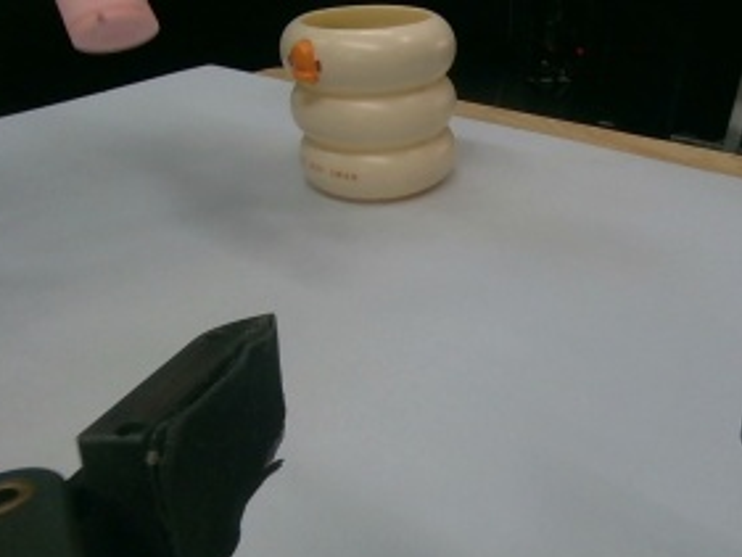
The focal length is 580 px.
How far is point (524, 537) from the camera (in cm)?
17.6
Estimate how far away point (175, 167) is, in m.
0.412
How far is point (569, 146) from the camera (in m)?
0.436
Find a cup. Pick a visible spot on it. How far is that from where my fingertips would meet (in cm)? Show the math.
Where the fingertips would meet: at (501, 349), depth ~ 11.2 cm
Cup: at (376, 98), depth ~ 32.2 cm
Forward = object depth - fingertip depth = 32.2 - 11.2 = 21.0 cm
Right of the fingertips ~ -5.3 cm
Down from the fingertips ~ -12.8 cm
Total distance = sqrt(forward**2 + right**2 + down**2) = sqrt(21.0**2 + (-5.3)**2 + (-12.8)**2) = 25.2 cm
